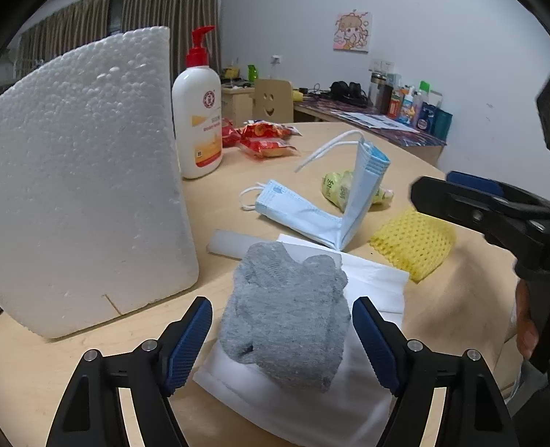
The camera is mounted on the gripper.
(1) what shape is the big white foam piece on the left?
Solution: a flat, thick slab
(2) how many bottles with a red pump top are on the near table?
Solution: There is one bottle with a red pump top.
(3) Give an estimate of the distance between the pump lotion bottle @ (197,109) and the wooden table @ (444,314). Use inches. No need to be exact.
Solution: Between the pump lotion bottle @ (197,109) and the wooden table @ (444,314), the distance is 13 inches.
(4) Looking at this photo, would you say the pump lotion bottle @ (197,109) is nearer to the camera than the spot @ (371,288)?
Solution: No.
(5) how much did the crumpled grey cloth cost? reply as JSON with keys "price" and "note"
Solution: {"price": null, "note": "can't tell the price from the photo"}
